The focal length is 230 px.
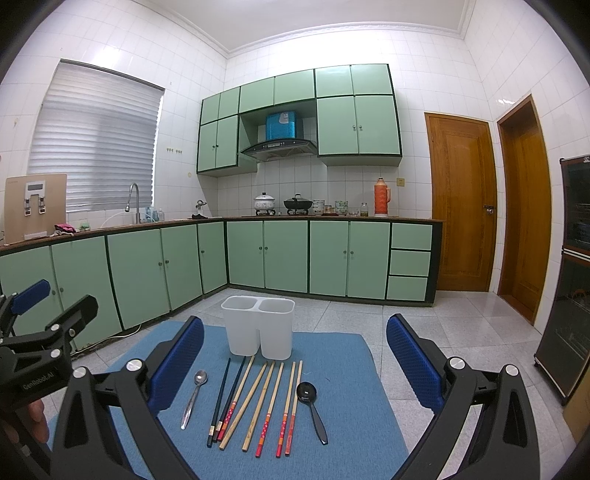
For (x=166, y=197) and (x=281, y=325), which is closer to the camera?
(x=281, y=325)

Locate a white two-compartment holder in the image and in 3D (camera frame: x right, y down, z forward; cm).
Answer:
(257, 326), at (-7.7, 15.5, 44.6)

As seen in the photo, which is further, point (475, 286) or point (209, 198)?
point (209, 198)

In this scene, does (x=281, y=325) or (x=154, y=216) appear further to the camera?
(x=154, y=216)

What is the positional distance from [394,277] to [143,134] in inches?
111.22

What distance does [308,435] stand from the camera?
252mm

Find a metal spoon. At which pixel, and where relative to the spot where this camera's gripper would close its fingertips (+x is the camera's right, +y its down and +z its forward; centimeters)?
(194, 397), offset (-18.1, 22.3, 18.3)

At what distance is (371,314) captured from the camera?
1.769 meters

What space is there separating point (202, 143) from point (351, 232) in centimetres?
209.1

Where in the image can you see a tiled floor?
(460, 332)

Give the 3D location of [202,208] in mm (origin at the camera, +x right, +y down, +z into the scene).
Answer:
(-1160, -532, 2634)

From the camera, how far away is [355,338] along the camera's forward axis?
0.544 metres

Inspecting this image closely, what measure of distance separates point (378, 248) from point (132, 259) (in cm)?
196.0

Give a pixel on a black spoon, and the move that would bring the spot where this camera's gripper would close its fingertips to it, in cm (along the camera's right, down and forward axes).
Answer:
[312,406], offset (2.7, 21.6, 17.8)

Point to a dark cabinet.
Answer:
[571,277]

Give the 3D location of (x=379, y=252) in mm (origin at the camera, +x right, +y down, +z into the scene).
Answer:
(734, 8, 1868)

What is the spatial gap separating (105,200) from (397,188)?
289.1 cm

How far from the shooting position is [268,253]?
88.56 inches

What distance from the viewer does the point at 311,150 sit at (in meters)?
2.270

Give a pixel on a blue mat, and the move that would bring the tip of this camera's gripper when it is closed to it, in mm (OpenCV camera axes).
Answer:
[350, 387], offset (103, 217, 230)

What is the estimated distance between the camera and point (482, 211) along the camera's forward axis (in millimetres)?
1889

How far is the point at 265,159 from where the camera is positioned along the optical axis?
2.587 meters

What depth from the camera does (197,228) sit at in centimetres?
197.2
